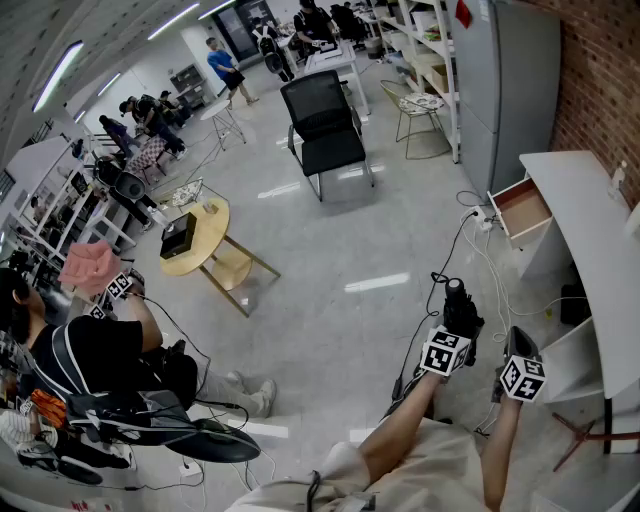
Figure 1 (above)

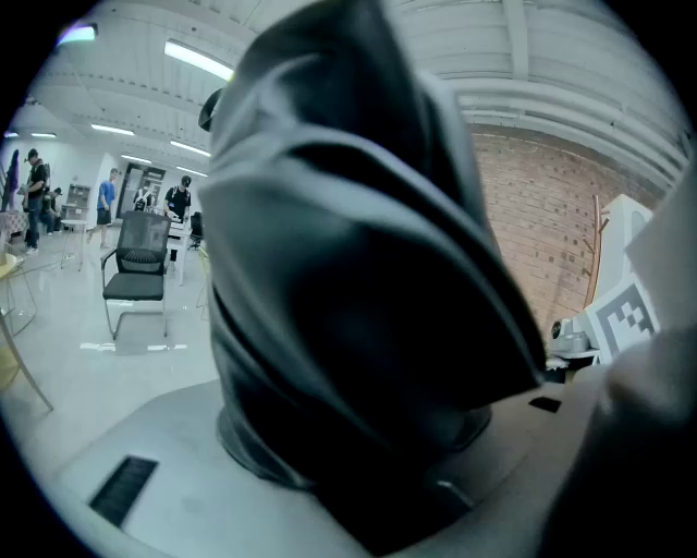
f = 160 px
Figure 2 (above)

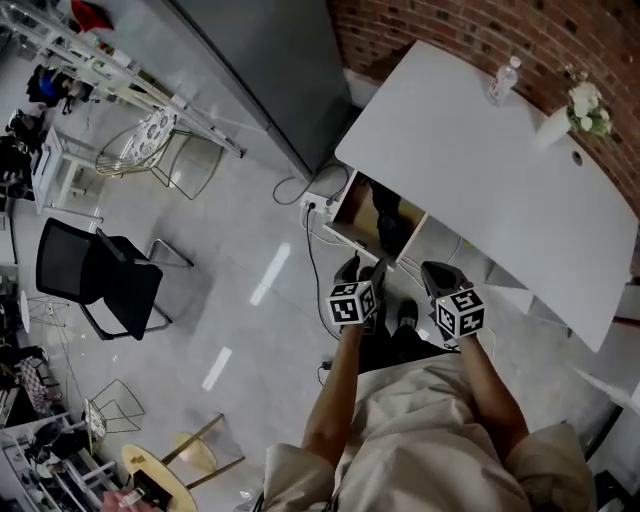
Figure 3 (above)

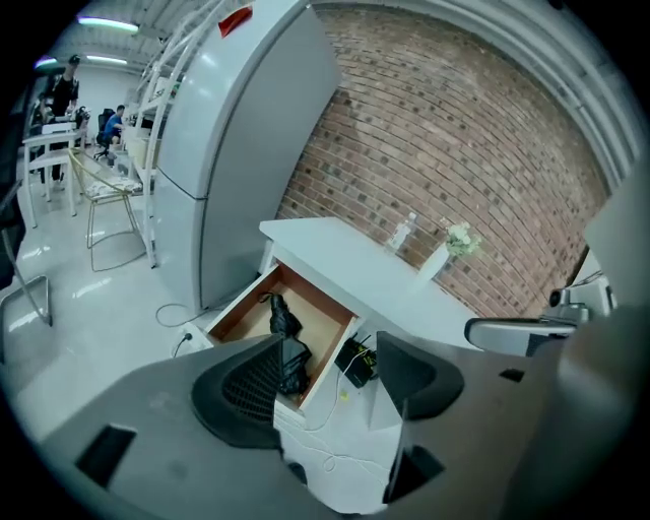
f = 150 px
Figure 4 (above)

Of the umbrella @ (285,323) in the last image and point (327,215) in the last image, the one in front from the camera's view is the umbrella @ (285,323) in the last image.
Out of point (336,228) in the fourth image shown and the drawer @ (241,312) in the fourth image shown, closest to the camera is the drawer @ (241,312) in the fourth image shown.
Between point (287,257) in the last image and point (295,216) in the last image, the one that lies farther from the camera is point (295,216) in the last image.
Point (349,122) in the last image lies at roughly 2 feet from the camera.
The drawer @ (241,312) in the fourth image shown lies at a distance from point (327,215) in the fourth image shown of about 2 feet.
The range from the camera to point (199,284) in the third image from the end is 6 feet.
